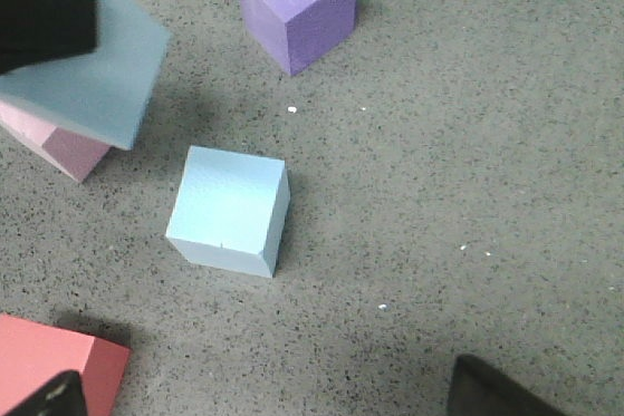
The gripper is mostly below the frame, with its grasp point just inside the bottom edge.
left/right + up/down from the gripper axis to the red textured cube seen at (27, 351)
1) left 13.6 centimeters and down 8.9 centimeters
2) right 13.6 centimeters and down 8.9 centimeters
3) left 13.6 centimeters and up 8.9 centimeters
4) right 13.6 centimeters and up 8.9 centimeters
1) left 13.6 centimeters and down 8.9 centimeters
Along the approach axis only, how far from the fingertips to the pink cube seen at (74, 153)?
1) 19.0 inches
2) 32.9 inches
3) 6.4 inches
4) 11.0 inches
4) 11.0 inches
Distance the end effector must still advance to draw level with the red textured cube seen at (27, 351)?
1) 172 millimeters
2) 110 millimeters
1) 172 millimeters
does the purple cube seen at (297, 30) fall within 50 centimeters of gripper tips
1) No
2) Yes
2) Yes
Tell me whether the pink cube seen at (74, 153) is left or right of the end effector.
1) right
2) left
2) left
